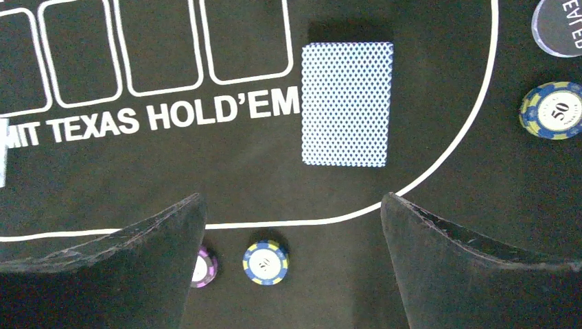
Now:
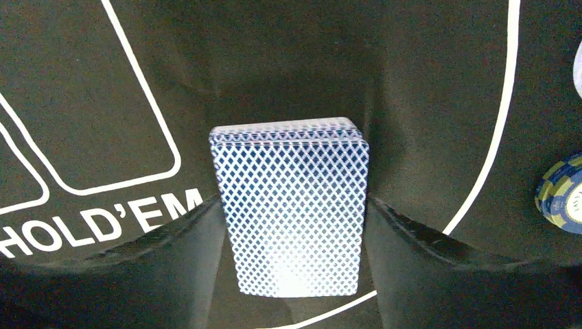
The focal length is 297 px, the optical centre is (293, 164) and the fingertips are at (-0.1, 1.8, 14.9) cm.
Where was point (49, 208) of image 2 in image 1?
[197, 92]
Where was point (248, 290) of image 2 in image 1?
[308, 158]
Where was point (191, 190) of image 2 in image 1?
[292, 87]
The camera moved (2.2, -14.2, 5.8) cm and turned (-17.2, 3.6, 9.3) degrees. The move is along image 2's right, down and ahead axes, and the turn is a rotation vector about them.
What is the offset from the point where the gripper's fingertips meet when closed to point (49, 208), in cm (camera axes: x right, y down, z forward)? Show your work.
Match in image 1: (197, 92)
Lens distortion: small
Corrected for the turn = (197, 92) rotated by (17.2, -3.6, -9.3) degrees = (142, 6)
Parallax in y = 6 - 208 = -202 px
Pixels from centre = 6 - 164 = -158 px
Depth = (focal length * move down - pixels from centre * move ahead) / parallax = (297 * (-14.2) - (-158) * 5.8) / (-202) = (-4217.4 - (-916.4)) / (-202) = -3301 / (-202) = 16.3 cm
Right of the camera ≈ -13.6 cm
Down from the camera ≈ 2.4 cm
From the fingertips = (right, down, depth) - fingertips = (-13.6, 2.4, 16.3) - (-0.1, 1.8, 14.9) = (-13.5, 0.6, 1.4) cm
Would the fingertips close on that exact spot? no
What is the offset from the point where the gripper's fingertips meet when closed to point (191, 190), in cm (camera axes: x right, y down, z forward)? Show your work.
Match in image 1: (292, 87)
Lens distortion: small
Corrected for the turn = (292, 87) rotated by (17.2, -3.6, -9.3) degrees = (250, -17)
Parallax in y = -17 - 190 = -207 px
Pixels from centre = -17 - 164 = -181 px
Depth = (focal length * move down - pixels from centre * move ahead) / parallax = (297 * (-14.2) - (-181) * 5.8) / (-207) = (-4217.4 - (-1049.8)) / (-207) = -3167.6 / (-207) = 15.3 cm
Right of the camera = (x - centre x) * depth / focal length = (191 - 293) * 15.3 / 297 = -5.3 cm
Down from the camera = (y - centre y) * depth / focal length = (190 - 164) * 15.3 / 297 = 1.3 cm
From the fingertips = (right, down, depth) - fingertips = (-5.3, 1.3, 15.3) - (-0.1, 1.8, 14.9) = (-5.2, -0.5, 0.4) cm
Would the fingertips close on that exact spot? no
